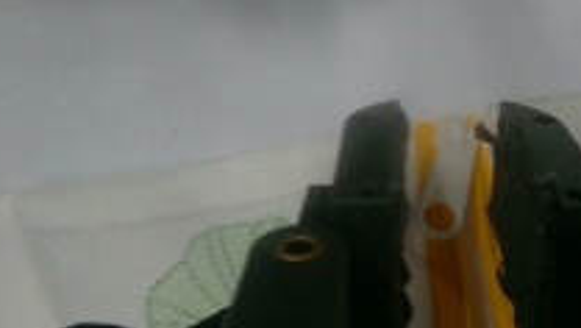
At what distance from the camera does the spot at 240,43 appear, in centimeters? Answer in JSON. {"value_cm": 14}
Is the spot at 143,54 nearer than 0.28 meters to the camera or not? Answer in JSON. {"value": true}
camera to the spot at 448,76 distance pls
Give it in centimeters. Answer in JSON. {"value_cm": 13}
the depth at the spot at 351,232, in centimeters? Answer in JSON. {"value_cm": 7}
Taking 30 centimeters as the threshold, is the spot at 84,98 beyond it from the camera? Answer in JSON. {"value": false}
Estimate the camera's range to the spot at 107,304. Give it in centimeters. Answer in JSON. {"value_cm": 11}
